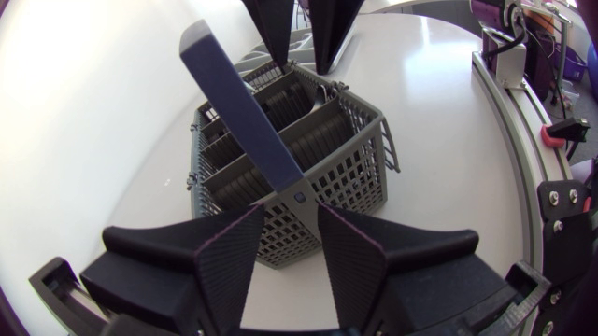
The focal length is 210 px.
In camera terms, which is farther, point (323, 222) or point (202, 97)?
point (202, 97)

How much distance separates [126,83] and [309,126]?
2.324 ft

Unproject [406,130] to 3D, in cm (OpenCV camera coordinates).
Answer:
(15.7, -3.0, 25.4)

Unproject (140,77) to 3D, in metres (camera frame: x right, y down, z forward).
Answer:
(-0.528, -0.263, 0.578)

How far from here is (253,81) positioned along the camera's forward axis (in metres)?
0.302

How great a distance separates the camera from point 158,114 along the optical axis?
0.654 metres

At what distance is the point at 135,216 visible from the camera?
40.3 cm

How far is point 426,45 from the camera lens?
14.63 inches

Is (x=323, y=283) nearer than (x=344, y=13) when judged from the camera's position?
No

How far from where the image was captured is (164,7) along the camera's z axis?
23.65 inches

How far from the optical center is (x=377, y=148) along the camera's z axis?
0.466 feet

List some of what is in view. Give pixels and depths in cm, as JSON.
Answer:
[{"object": "white table", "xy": [439, 103], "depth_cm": 25.7}, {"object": "grey plastic lattice basket", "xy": [348, 160], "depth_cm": 14.1}]

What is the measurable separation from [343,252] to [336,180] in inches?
3.00

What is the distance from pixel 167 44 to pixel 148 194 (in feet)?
1.919

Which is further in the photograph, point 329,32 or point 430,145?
point 430,145

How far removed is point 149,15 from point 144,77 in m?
0.267

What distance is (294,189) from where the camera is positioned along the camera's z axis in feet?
0.400

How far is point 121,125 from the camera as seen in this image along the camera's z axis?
0.534 meters
